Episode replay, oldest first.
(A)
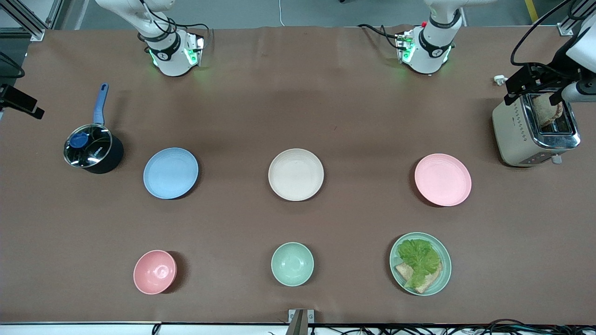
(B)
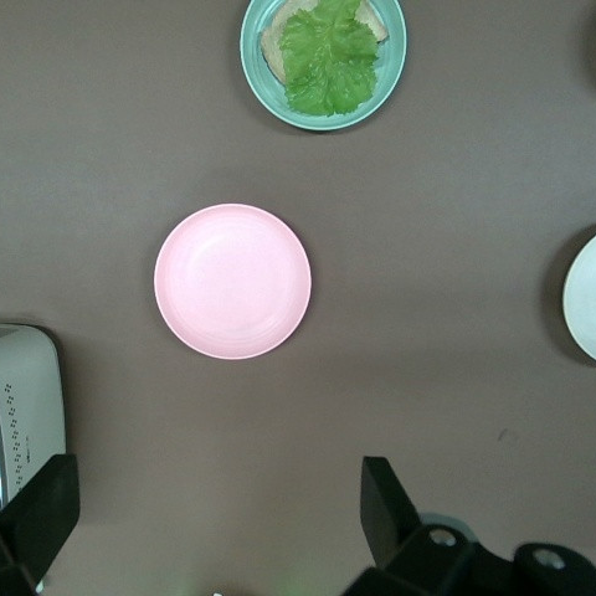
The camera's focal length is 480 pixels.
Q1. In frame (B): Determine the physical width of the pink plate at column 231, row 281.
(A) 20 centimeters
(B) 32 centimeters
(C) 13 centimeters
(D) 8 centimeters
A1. A

